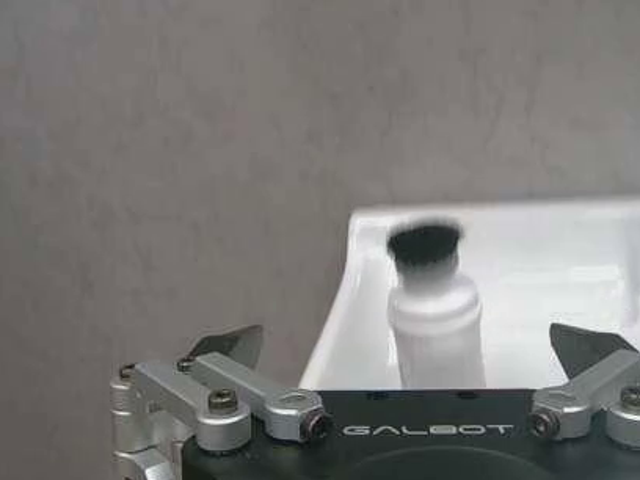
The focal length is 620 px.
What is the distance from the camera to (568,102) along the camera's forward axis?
44.5cm

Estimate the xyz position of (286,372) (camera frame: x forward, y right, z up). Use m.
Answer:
(0.602, -0.030, -0.125)

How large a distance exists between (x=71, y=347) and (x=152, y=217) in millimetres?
180

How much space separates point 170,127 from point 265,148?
84 mm

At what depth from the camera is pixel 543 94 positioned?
447 millimetres

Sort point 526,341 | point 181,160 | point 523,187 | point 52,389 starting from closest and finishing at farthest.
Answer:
point 526,341, point 523,187, point 181,160, point 52,389

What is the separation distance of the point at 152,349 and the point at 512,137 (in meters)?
0.396

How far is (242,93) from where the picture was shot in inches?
19.67

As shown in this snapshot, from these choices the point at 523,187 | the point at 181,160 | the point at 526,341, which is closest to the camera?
the point at 526,341

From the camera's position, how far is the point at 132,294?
604 millimetres

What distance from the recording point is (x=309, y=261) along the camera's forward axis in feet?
1.797

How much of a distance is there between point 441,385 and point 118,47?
1.306ft

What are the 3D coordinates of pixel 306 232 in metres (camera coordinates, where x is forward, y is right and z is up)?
(0.537, -0.010, 0.007)

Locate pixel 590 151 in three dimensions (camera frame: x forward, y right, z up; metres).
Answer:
(0.456, 0.209, 0.068)

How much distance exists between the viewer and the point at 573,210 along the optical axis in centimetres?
45.9

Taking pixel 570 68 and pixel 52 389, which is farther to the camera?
pixel 52 389

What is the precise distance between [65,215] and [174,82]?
173 mm

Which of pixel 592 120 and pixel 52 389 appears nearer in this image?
pixel 592 120

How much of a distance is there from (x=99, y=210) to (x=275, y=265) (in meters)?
0.167

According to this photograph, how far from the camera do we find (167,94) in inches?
20.26

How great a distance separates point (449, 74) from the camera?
17.97 inches

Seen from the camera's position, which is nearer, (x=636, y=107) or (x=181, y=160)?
(x=636, y=107)

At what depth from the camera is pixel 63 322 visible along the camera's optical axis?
63.6 centimetres
